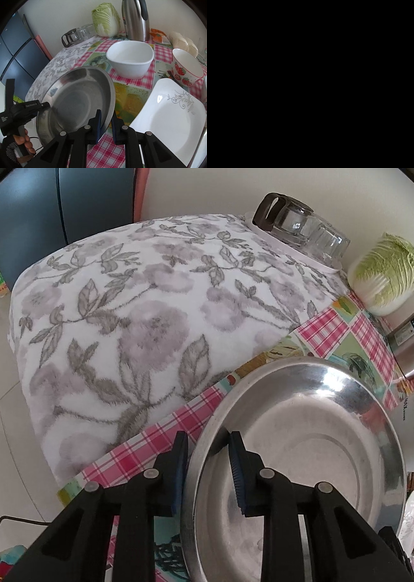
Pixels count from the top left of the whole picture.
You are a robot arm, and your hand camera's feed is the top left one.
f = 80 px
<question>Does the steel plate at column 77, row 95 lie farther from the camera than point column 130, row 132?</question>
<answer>yes</answer>
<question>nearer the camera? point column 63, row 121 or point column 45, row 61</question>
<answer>point column 63, row 121</answer>
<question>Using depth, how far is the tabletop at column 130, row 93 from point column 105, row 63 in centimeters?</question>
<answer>13.9 cm</answer>
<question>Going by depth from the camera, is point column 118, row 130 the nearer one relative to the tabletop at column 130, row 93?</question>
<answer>yes</answer>
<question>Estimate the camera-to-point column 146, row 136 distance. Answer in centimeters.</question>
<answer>6.1 cm</answer>
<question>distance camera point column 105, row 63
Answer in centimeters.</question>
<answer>25.4 cm</answer>
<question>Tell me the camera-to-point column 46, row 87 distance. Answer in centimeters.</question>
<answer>28.6 cm</answer>
